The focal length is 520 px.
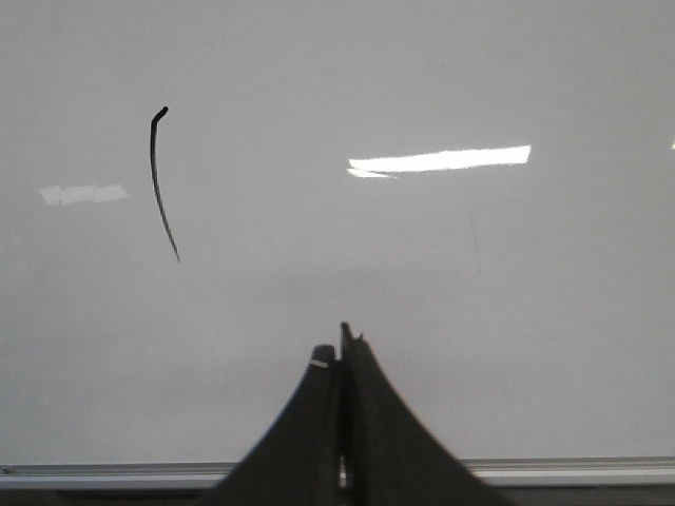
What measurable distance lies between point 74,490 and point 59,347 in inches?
4.35

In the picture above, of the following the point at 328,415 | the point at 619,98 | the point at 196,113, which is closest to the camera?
the point at 328,415

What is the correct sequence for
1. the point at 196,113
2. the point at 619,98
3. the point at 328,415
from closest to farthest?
1. the point at 328,415
2. the point at 619,98
3. the point at 196,113

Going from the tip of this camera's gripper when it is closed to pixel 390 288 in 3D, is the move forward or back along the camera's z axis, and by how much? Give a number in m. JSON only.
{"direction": "forward", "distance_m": 0.239}

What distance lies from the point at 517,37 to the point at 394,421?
319mm

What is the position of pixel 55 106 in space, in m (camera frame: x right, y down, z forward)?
(-0.201, -0.096, 0.377)

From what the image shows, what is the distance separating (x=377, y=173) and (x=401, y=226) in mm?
39

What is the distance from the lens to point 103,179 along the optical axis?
37.5 cm

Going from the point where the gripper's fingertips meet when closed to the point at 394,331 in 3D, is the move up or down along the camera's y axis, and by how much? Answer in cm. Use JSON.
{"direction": "down", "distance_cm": 3.1}

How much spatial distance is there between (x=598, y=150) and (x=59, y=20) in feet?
1.247

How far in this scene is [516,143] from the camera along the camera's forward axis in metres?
0.340

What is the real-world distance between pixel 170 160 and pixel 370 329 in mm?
184

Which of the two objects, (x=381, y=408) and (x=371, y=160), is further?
(x=371, y=160)

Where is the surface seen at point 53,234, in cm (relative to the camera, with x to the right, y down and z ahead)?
(-20.5, -0.5, 38.2)

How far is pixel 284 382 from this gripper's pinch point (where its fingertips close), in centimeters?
26.6

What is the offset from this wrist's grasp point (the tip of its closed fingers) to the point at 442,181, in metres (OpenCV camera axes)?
(0.069, -0.071, 0.230)

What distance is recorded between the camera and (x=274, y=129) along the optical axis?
35.9 cm

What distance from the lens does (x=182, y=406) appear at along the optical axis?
380mm

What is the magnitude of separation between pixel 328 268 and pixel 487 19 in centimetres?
19.3

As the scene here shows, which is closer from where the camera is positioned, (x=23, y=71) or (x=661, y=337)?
(x=661, y=337)

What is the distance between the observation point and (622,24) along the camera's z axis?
328mm

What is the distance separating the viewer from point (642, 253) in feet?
1.106

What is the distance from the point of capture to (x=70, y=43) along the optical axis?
1.227 ft

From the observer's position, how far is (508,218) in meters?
0.344

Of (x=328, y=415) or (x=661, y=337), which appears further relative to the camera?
(x=661, y=337)

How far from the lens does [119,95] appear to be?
371 millimetres

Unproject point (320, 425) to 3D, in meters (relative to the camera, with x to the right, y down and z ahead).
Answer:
(-0.002, 0.028, 0.080)
